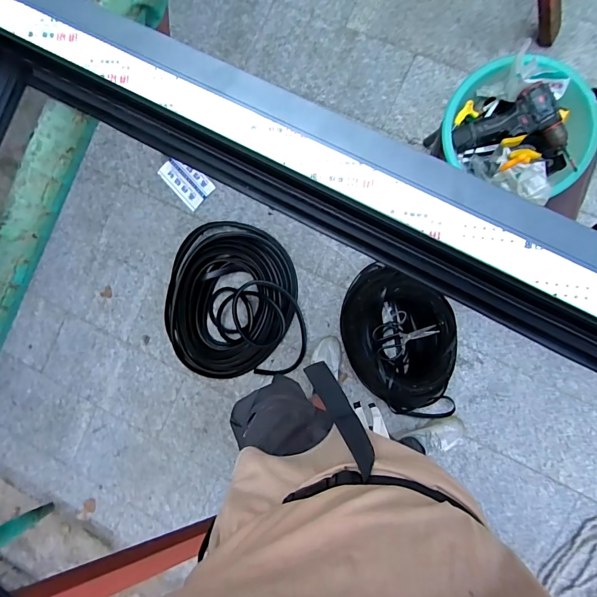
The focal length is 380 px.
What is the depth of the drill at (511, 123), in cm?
82.7
